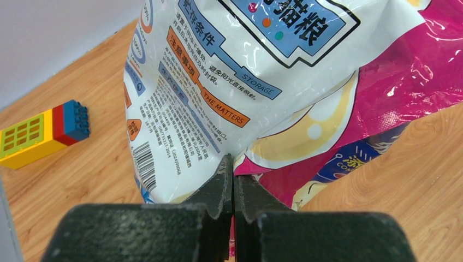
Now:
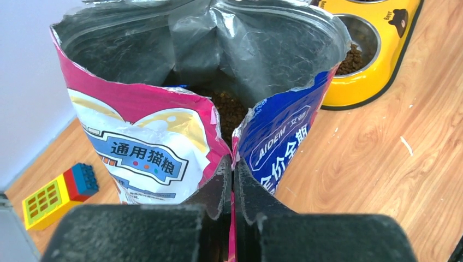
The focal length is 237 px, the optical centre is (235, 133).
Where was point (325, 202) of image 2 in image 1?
[364, 193]
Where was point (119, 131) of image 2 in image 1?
out of view
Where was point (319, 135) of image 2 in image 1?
hidden
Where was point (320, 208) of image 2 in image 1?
[356, 200]
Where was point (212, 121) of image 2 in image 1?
out of view
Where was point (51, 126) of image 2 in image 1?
[52, 59]
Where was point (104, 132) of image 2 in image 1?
out of view
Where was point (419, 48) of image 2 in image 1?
out of view
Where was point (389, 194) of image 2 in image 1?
[452, 198]
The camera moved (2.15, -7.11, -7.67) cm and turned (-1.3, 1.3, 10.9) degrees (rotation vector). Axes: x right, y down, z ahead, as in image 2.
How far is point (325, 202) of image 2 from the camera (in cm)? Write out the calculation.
Match in image 1: (364, 193)
Lens distortion: small
Corrected for the turn = (364, 193) rotated by (1.3, -1.3, -10.9) degrees = (365, 162)
Shift in x = 365 - 325 = 40 px
Pixels from centre = 365 - 235 = 130 px
Depth = (focal length × move right - pixels from centre × move ahead) / shift = (237 × 2.15 - 130 × (-7.67)) / 40 = (509.55 - (-997.1)) / 40 = 1506.65 / 40 = 37.7 cm
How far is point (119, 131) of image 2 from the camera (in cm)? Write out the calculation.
Match in image 1: out of view, so can't triangulate
Depth ≈ 15.0 cm
